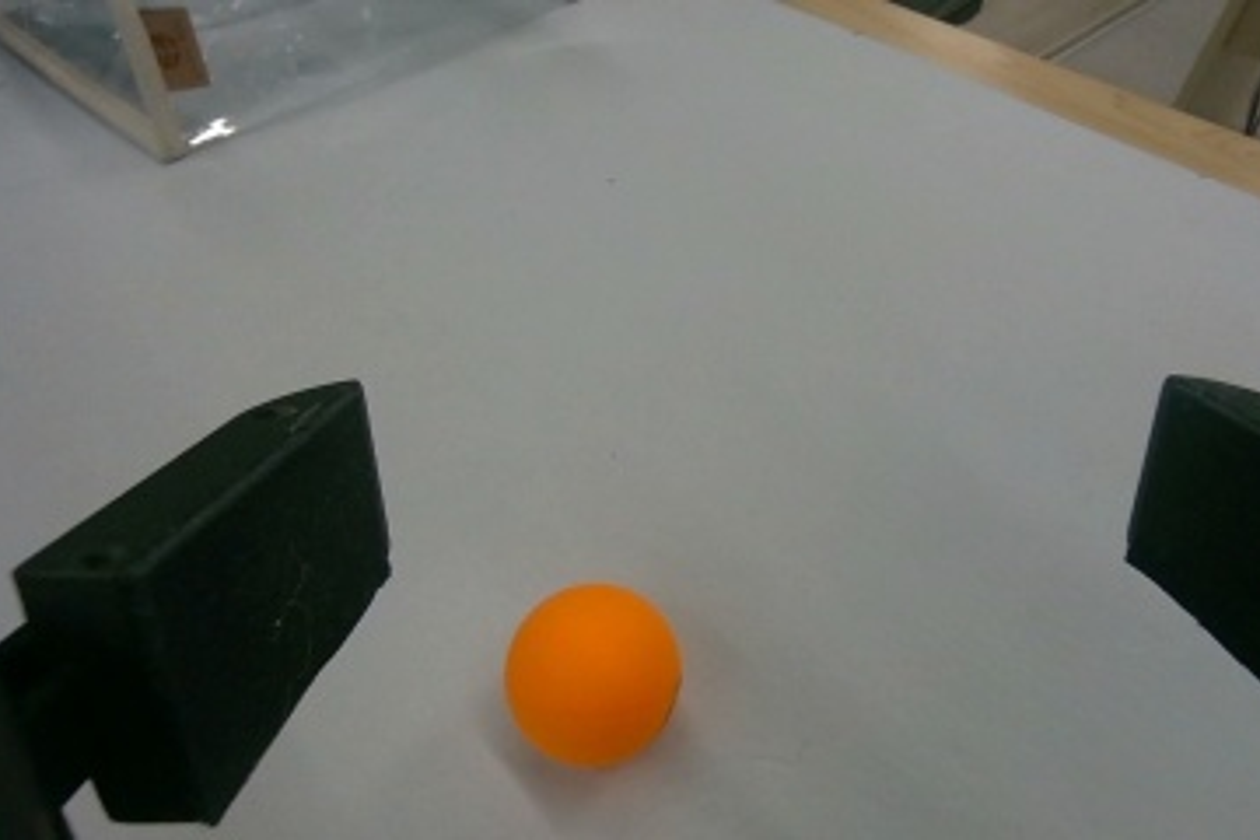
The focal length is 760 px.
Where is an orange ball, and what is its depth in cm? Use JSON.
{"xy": [593, 677], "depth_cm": 16.2}
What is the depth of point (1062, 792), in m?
0.178
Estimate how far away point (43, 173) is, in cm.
32.7
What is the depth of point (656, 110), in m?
0.378
